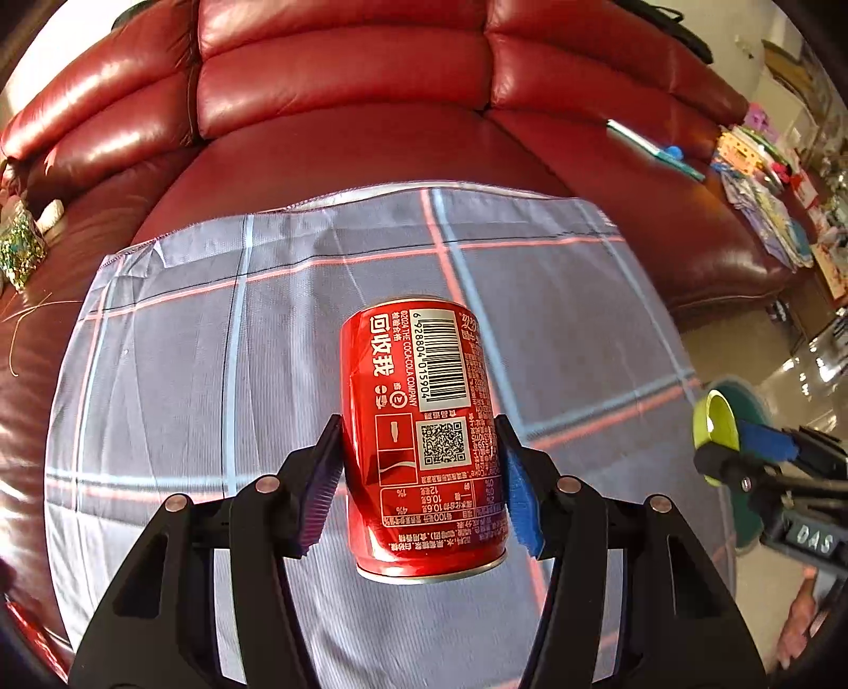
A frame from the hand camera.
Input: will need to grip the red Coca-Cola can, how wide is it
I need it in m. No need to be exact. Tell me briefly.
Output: About 0.05 m.
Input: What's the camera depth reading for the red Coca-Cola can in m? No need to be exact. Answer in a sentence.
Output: I'd say 0.09 m.
